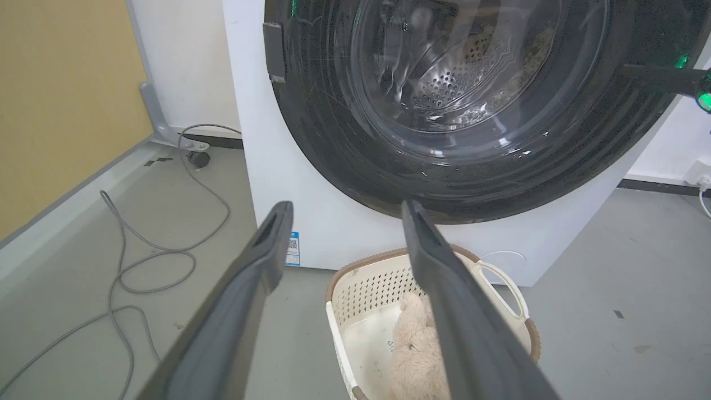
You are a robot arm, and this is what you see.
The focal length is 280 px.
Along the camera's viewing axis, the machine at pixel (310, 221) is 20.3 in out.
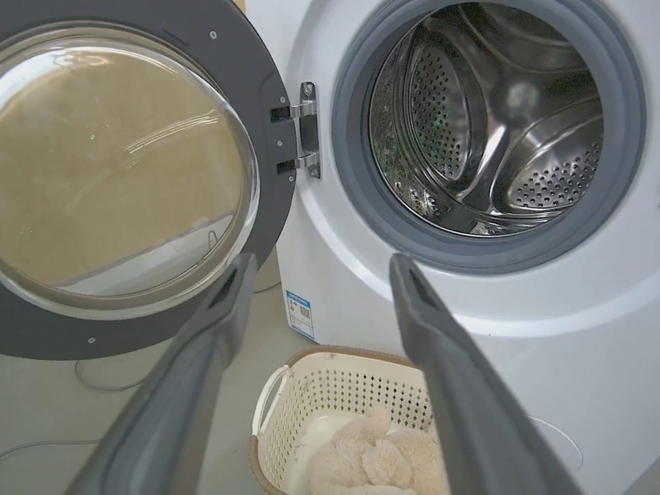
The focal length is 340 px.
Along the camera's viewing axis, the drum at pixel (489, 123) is 27.1 in out.
